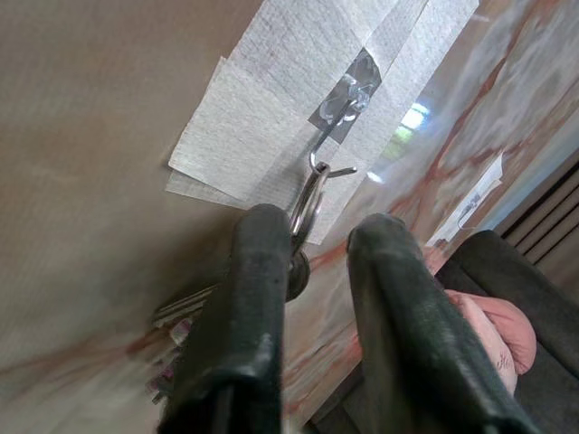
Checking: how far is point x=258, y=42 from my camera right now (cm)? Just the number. 7.6
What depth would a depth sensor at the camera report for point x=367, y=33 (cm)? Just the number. 9.5
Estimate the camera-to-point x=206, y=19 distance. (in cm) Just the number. 6.6
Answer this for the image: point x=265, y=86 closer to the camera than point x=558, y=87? yes
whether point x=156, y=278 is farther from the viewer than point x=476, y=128 no
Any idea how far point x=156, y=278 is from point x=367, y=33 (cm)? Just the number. 8.6
